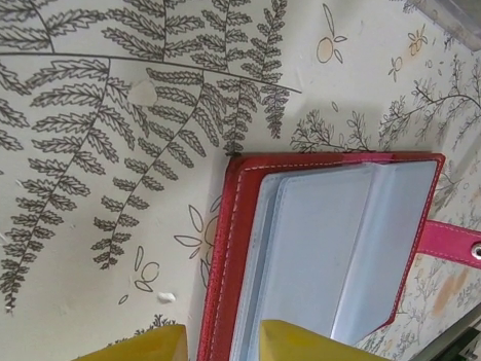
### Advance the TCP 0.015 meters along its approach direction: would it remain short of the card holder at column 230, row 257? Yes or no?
yes

